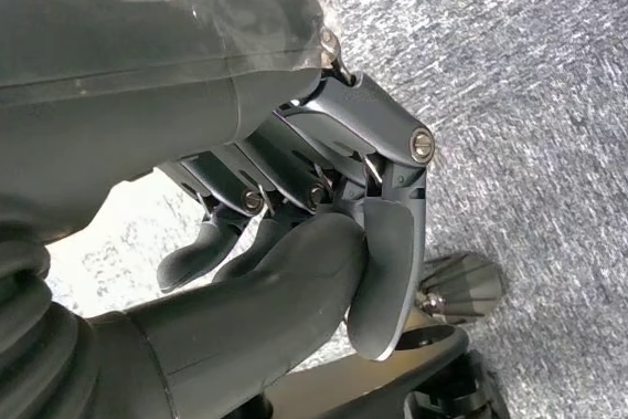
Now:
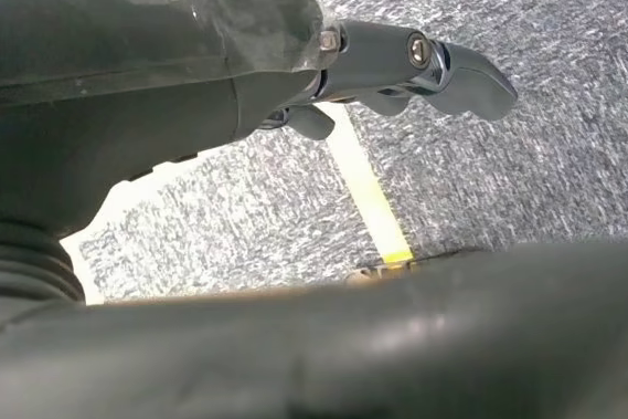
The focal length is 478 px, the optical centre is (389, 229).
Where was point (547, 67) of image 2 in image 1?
[535, 72]
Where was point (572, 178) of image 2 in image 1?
[562, 181]
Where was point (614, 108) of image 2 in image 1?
[602, 111]
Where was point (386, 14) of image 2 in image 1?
[375, 23]
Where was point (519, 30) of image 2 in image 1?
[505, 35]
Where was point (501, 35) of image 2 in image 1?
[488, 41]
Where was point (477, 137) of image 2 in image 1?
[467, 143]
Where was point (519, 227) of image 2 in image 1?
[511, 230]
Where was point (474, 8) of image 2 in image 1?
[460, 14]
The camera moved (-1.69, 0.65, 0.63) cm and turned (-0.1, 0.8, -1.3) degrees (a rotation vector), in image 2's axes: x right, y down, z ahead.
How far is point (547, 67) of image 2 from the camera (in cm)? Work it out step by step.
Same point in image 1: (535, 72)
Lens distortion: small
With the camera's turn undone = (535, 72) rotated by (0.1, -0.8, 1.3) degrees = (531, 75)
Shift in x = 531 - 547 = -16 px
Pixels from centre = 531 - 389 = 142 px
Depth = (focal length * move right - pixels from centre * move ahead) / shift = (478 * (-1.69) - 142 * 0.63) / (-16) = (-807.82 - 89.46) / (-16) = -897.28 / (-16) = 56.1 cm
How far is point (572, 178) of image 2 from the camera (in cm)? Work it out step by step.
Same point in image 1: (562, 181)
Lens distortion: small
With the camera's turn undone = (562, 181) rotated by (0.1, -0.8, 1.3) degrees = (556, 184)
Shift in x = 556 - 572 = -16 px
Pixels from centre = 556 - 389 = 167 px
Depth = (focal length * move right - pixels from centre * move ahead) / shift = (478 * (-1.69) - 167 * 0.63) / (-16) = (-807.82 - 105.21) / (-16) = -913.03 / (-16) = 57.1 cm
